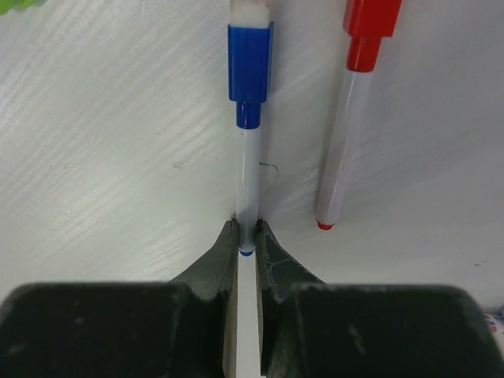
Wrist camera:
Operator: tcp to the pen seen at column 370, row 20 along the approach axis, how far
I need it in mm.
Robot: around 10 mm
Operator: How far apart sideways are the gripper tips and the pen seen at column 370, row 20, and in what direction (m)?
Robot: 0.035 m right
